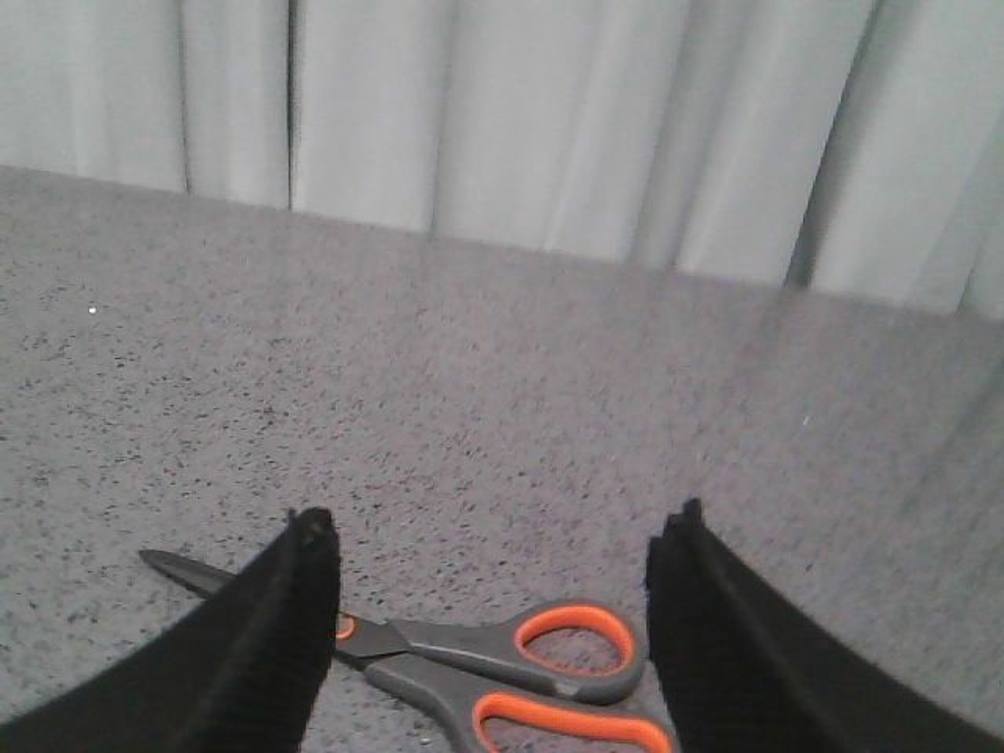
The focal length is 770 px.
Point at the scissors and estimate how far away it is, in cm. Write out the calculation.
Location: (468, 675)
Edges: (364, 676), (640, 676)
Size in the image = 640 - 364 = 276 px
Physical size ≈ 10.0 cm
Distance from the camera = focal length × physical size / size in the image = 770 × 10.0 / 276 = 27.9 cm
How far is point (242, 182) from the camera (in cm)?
58.6
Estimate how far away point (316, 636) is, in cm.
9.6
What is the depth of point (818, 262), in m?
0.653
